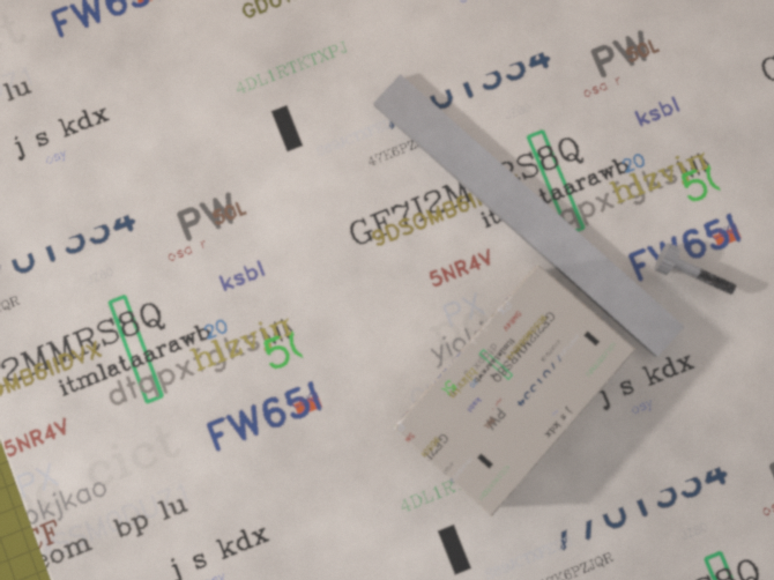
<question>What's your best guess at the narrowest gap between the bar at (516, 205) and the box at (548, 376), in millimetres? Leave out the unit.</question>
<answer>9</answer>
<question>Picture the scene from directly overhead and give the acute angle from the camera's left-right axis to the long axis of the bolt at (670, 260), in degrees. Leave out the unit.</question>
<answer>25</answer>
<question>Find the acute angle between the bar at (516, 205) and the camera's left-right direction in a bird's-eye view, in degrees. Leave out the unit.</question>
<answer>43</answer>
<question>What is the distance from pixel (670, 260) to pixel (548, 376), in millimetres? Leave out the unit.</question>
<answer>82</answer>
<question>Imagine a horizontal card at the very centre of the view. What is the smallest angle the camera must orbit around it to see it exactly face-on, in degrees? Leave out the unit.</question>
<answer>6</answer>
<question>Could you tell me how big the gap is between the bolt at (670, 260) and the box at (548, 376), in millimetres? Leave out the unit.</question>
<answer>39</answer>
